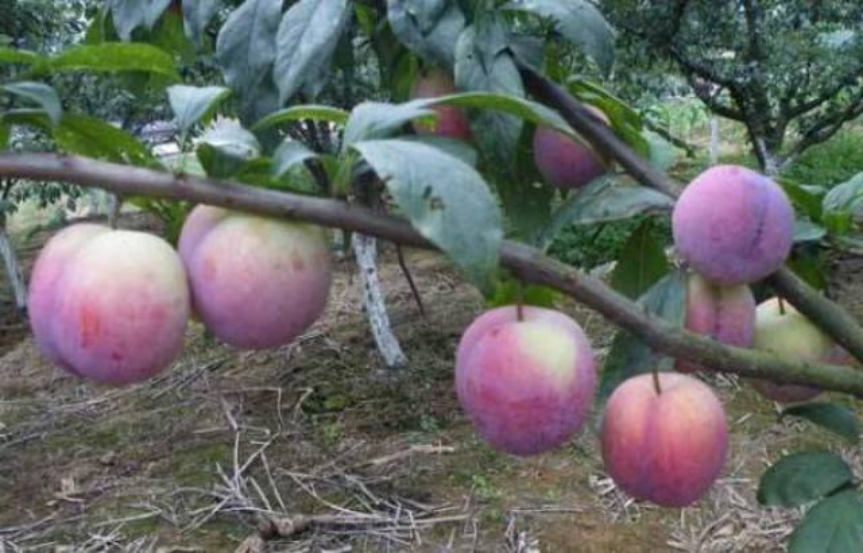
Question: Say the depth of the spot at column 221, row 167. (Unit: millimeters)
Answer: Approximately 538 millimetres

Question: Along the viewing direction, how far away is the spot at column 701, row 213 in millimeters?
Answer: Approximately 631 millimetres

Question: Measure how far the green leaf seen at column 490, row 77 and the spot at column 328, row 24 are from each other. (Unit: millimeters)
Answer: Approximately 80 millimetres

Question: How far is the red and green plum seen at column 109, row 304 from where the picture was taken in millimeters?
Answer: Approximately 528 millimetres

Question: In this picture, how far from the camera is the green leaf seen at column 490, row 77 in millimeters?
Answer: Approximately 649 millimetres

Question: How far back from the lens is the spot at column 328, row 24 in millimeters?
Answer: Approximately 669 millimetres

